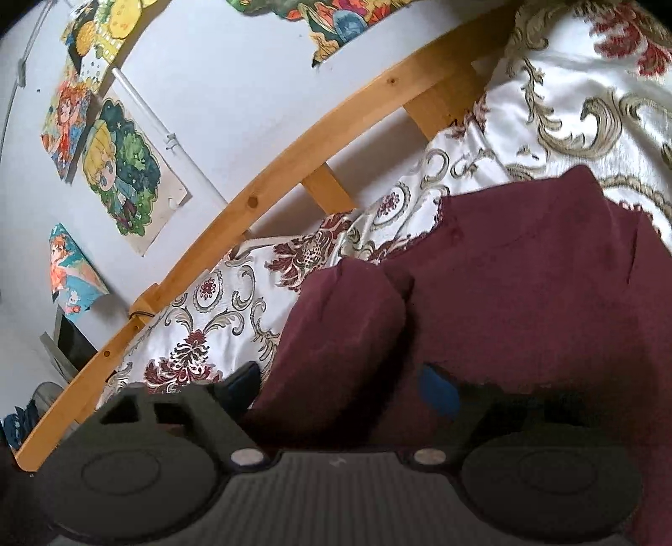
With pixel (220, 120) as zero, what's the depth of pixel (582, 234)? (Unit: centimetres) -36.0 cm
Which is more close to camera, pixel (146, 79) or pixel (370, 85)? Pixel (370, 85)
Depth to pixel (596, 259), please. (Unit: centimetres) 11.6 cm
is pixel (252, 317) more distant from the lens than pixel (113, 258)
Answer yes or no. No
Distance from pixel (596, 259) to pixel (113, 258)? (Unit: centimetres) 98.6 cm
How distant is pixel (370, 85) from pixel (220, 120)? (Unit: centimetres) 29.6 cm
